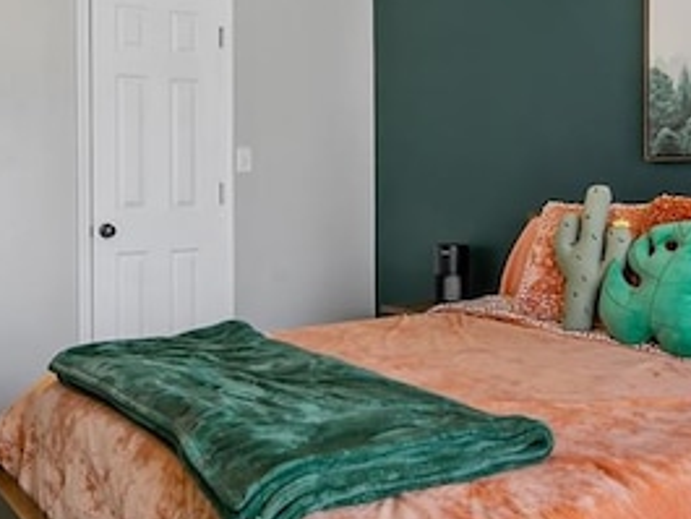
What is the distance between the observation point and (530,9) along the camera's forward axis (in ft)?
12.1

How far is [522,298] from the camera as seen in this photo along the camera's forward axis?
9.50 ft

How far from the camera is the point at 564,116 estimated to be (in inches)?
140

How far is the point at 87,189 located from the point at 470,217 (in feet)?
5.94

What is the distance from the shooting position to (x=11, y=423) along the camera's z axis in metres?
2.22

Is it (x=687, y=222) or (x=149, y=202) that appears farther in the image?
(x=149, y=202)

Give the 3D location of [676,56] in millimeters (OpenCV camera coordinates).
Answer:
(1254, -770, 3044)

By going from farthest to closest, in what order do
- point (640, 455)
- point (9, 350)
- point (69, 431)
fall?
1. point (9, 350)
2. point (69, 431)
3. point (640, 455)

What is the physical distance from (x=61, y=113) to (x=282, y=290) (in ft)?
4.75

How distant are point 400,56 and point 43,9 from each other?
72.0 inches

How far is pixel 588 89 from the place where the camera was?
3.45 meters

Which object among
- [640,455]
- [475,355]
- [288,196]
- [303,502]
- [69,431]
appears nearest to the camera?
[303,502]

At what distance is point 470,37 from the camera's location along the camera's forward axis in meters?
4.01

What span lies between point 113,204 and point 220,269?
25.4 inches

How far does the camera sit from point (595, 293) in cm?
258

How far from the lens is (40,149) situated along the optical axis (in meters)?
3.64

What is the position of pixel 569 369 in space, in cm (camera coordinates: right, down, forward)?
(58, 28, 211)

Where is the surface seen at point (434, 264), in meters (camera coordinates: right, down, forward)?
(0.46, 0.02, 4.26)

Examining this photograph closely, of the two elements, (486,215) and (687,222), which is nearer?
(687,222)

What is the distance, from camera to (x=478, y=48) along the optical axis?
156 inches

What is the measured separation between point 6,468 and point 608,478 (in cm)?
157

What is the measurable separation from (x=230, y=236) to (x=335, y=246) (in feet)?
2.15

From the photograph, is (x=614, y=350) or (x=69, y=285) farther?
(x=69, y=285)
